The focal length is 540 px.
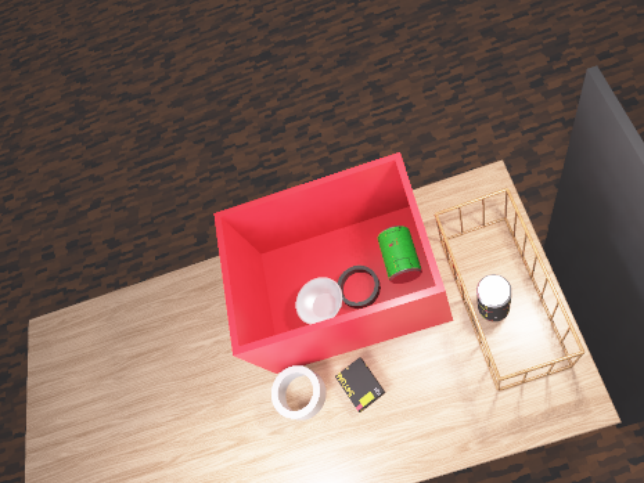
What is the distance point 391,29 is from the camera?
258.7 centimetres

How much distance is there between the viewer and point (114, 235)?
2575 mm

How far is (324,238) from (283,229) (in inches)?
4.42

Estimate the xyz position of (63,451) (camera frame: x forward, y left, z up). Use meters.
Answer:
(1.271, 0.573, -0.467)

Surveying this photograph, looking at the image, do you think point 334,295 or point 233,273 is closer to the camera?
point 233,273

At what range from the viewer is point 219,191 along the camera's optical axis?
2505 millimetres

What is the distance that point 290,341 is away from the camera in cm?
99.8

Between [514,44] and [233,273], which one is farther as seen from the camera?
[514,44]

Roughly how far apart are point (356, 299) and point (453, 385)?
27.6 cm

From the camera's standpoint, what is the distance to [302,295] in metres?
1.21

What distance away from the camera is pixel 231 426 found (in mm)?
1181

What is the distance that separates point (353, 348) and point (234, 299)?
275 mm

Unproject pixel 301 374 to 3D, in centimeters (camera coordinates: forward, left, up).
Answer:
(115.6, 4.3, -28.0)

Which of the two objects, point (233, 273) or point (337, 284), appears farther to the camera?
point (337, 284)

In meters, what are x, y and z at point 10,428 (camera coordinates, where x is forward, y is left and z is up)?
(2.347, 1.266, -0.761)

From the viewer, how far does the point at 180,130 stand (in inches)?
106.67

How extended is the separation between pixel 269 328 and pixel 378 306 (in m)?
0.34

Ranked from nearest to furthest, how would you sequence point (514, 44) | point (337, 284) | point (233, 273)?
point (233, 273) → point (337, 284) → point (514, 44)

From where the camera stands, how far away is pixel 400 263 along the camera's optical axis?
1126mm

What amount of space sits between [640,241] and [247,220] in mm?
803

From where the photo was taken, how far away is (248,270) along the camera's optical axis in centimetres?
118.7

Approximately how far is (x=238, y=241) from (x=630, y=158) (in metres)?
0.80

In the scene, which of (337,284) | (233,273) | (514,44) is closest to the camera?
(233,273)
